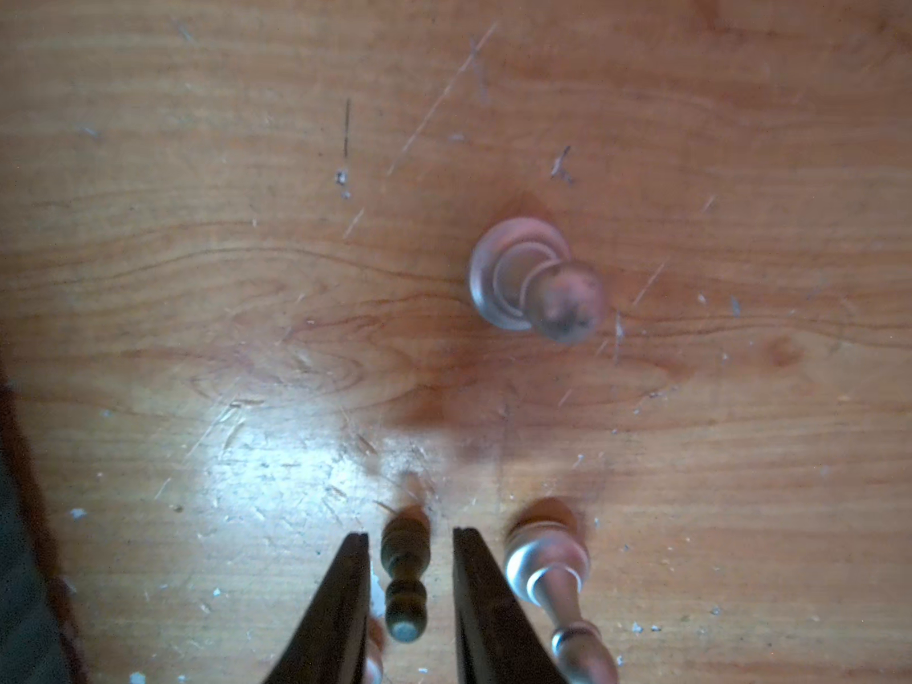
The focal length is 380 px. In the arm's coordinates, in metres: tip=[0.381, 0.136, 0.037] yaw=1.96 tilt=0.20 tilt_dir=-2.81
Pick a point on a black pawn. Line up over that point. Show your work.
Black pawn: pixel (406, 537)
Spot straight below the gripper: (413, 493)
Gap right in the image ≈ -0.002 m
Gap up in the image ≈ -0.010 m
Image right, in the arm's axes = (cos(yaw), sin(yaw)) = (cos(1.96), sin(1.96)) = (-0.379, 0.925)
Image up, in the arm's axes = (-sin(yaw), cos(yaw)) = (-0.925, -0.379)
Move = gap right × image right + gap up × image up = -0.002 × (-0.379, 0.925) + (-0.010) × (-0.925, -0.379) = (0.010, 0.002) m
Goal = tip + move = (0.381, 0.136) + (0.010, 0.002) = (0.391, 0.138) m
Distance to move = √(0.010² + 0.002²) = 0.010 m
Lined up to begin with (within 0.02 m)? 0.010 < 0.02, so yes
